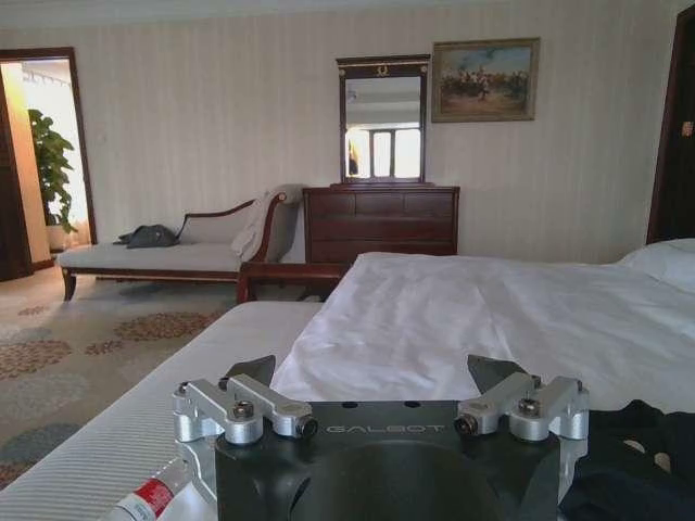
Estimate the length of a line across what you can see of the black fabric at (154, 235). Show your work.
Actual span ~ 51.5 cm
Opposite edges: (118, 237), (175, 235)
Span in the image = sqrt((175 - 118)**2 + (237 - 235)**2) = 57 px
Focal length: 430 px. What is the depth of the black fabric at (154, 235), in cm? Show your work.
Distance = focal length * actual span / span in the image = 430 * 51.5 / 57 = 388.5 cm
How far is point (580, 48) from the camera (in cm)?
318.7
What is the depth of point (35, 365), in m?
2.190
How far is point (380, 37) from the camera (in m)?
3.345
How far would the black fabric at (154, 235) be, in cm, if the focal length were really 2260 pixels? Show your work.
Distance = focal length * actual span / span in the image = 2260 * 51.5 / 57 = 2041.9 cm
